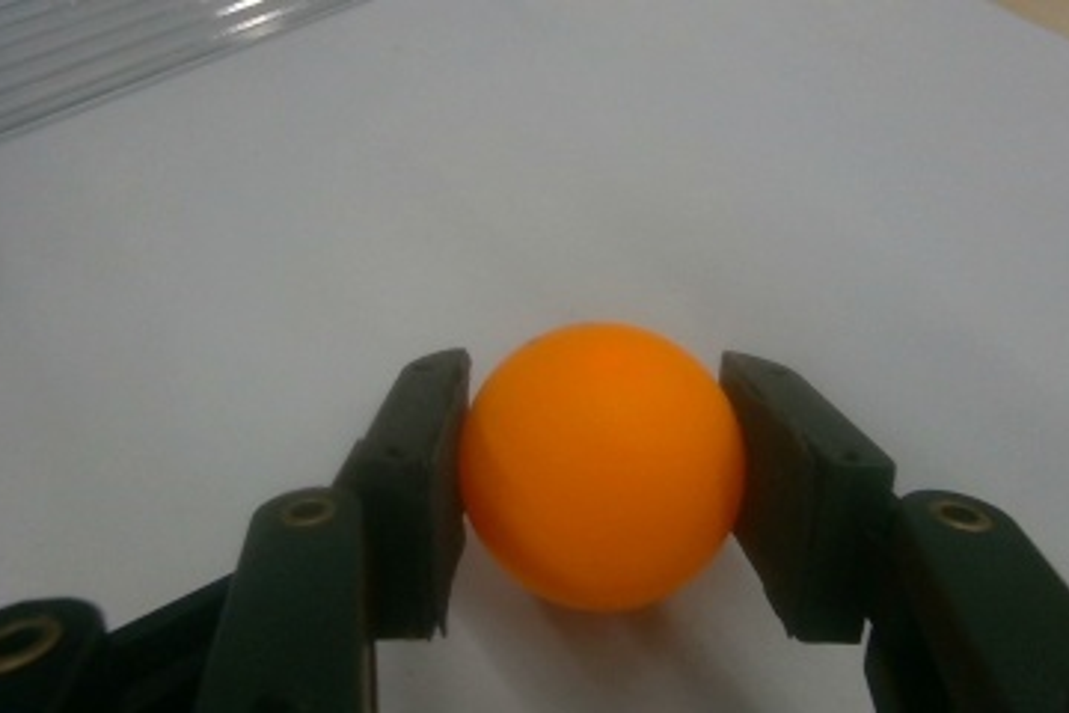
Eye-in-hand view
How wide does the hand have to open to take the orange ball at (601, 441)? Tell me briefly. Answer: About 3 centimetres.
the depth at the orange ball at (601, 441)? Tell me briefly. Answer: The orange ball at (601, 441) sits about 7 centimetres away.
